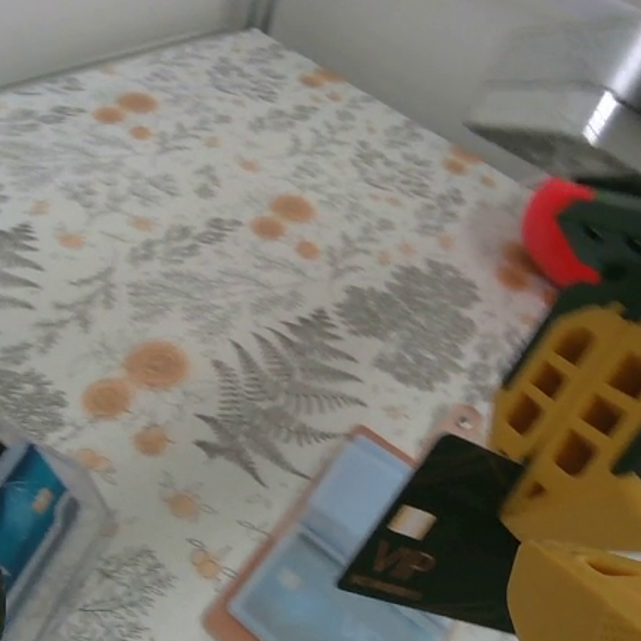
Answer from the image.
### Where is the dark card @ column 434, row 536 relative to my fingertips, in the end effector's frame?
right by 5.0 cm, down by 4.1 cm, forward by 5.3 cm

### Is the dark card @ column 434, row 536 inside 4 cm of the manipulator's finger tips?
no

